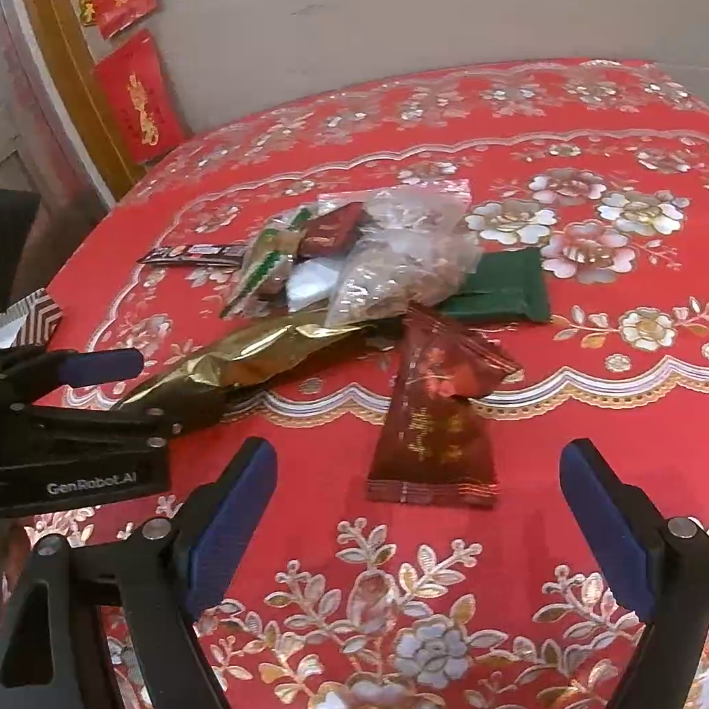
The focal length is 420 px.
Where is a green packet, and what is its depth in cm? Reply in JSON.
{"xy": [505, 288], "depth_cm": 21.2}
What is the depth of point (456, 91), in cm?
47.3
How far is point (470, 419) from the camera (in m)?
0.148
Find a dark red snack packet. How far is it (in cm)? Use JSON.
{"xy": [433, 454], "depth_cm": 14.8}
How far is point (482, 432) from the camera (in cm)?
15.0
